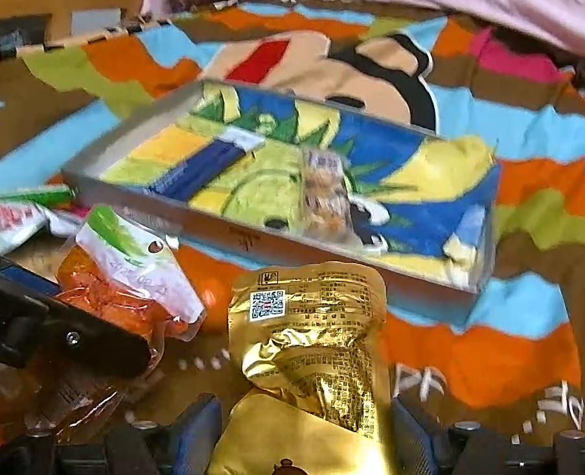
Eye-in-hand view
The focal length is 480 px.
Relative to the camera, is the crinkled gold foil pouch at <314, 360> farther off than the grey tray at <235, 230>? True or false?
False
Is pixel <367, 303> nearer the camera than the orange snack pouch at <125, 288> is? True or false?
True
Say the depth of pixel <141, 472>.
Somewhere near 7.0 centimeters.
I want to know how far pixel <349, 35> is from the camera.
61.8 centimeters or so.
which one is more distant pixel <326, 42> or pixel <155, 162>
Pixel <326, 42>, it's more distant.
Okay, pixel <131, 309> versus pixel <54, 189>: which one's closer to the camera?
Pixel <131, 309> is in front.
